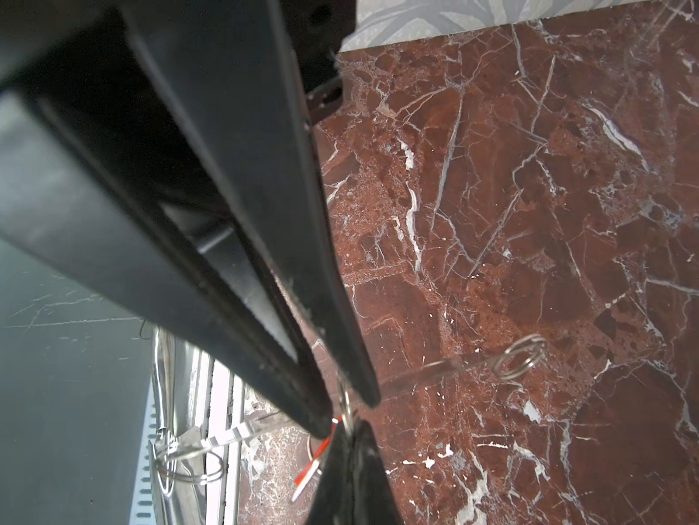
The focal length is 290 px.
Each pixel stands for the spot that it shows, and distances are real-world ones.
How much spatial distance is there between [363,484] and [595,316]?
398mm

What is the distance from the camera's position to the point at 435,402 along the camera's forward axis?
1.118 ft

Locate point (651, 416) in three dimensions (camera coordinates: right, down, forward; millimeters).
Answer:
(318, 151, 310)

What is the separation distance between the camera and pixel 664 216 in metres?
0.367

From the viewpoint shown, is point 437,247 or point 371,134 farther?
point 371,134

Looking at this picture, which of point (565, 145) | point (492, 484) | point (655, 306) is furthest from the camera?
point (565, 145)

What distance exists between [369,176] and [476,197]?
154mm

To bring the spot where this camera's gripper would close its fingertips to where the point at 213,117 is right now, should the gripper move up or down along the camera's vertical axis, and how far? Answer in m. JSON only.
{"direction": "up", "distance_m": 0.071}

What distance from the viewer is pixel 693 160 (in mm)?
383

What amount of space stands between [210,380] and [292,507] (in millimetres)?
171

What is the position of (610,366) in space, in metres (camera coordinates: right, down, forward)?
(0.292, 0.108, 0.328)

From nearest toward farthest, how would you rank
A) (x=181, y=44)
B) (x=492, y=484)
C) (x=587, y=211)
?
1. (x=181, y=44)
2. (x=492, y=484)
3. (x=587, y=211)

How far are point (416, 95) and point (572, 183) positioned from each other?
256mm

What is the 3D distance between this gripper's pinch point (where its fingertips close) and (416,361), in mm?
282

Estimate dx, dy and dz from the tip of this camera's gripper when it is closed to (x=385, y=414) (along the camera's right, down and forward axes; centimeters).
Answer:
(4.4, 11.4, 25.0)

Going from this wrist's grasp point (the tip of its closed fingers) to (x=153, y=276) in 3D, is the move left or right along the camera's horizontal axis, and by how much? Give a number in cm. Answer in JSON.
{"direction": "left", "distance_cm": 3.2}

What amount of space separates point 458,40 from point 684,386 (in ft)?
1.743

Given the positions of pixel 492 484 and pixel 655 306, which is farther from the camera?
pixel 655 306

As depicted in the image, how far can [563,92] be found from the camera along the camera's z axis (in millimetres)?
438

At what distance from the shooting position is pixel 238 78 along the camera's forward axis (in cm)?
4.3

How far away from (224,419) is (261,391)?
0.366 meters

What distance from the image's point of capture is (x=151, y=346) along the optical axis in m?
0.404

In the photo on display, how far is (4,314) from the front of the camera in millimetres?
451

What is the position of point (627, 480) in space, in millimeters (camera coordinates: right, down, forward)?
(282, 205, 297)

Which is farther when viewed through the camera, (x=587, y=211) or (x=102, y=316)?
(x=102, y=316)

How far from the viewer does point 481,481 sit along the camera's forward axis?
313 millimetres

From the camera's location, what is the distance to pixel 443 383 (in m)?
0.346
